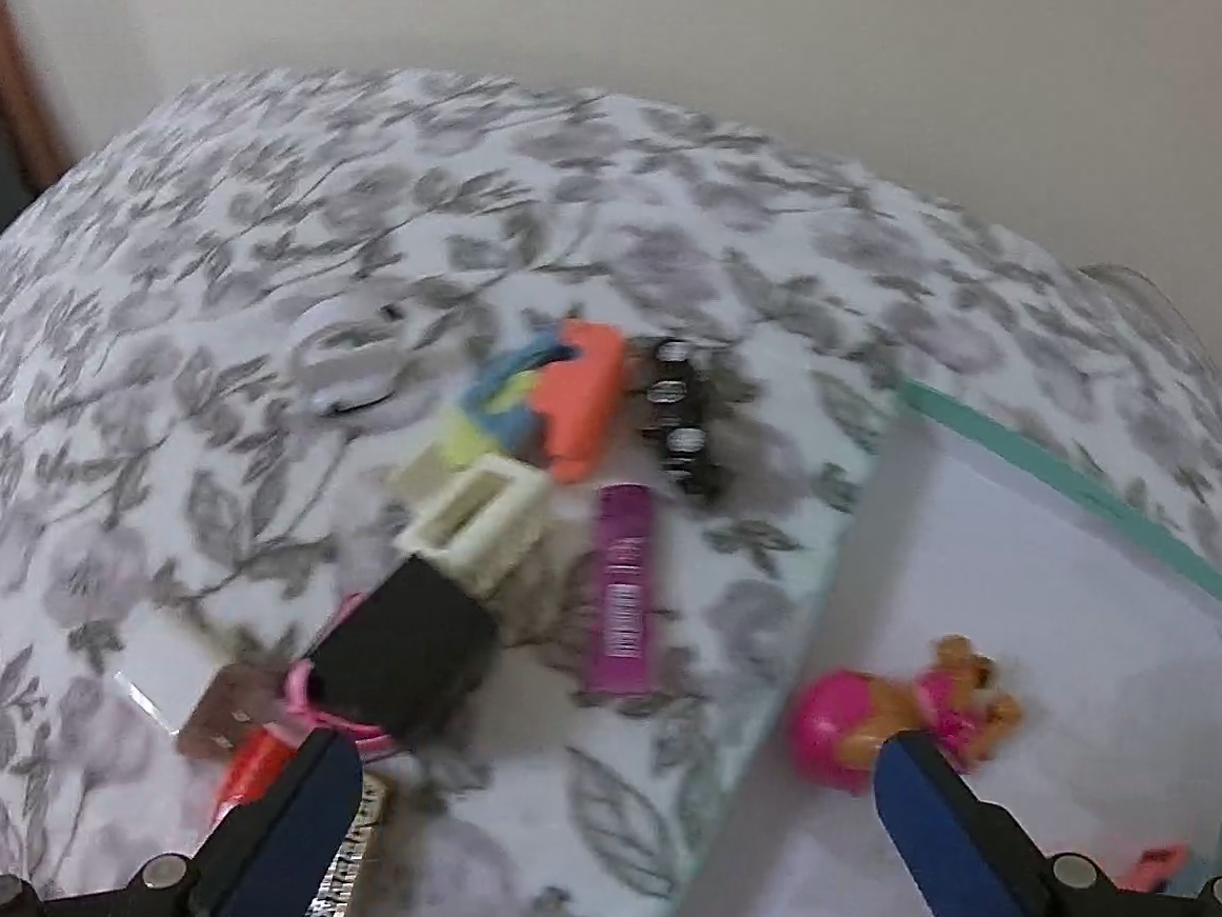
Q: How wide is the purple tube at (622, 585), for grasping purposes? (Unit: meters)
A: 0.025 m
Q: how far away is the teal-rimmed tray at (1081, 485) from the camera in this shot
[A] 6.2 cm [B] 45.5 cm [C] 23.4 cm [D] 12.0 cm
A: [C] 23.4 cm
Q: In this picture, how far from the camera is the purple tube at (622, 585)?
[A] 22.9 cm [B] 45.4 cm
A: [A] 22.9 cm
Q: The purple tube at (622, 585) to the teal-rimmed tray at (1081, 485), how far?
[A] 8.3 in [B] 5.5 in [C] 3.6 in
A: [A] 8.3 in
